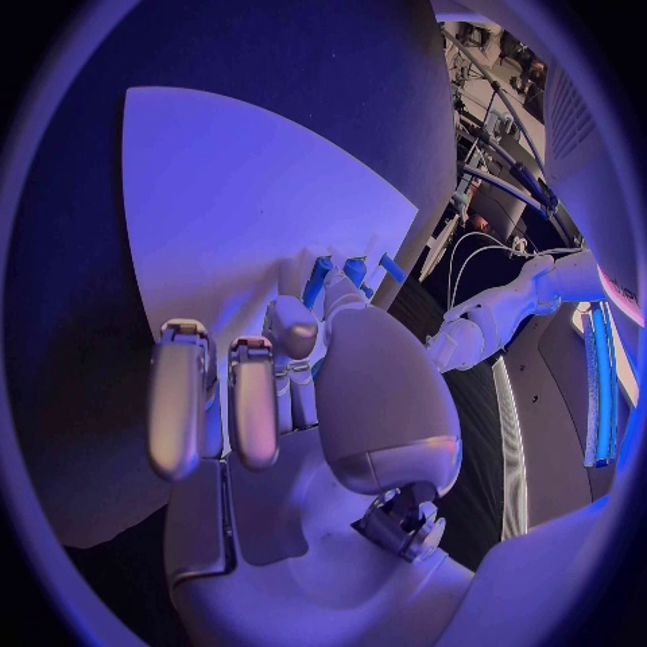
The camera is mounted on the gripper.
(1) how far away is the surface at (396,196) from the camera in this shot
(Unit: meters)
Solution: 0.198 meters
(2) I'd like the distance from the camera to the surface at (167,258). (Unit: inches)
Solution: 2.5 inches
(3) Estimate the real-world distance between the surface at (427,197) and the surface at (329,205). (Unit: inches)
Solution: 12.3 inches
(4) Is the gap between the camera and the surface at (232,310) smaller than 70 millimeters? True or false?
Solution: false
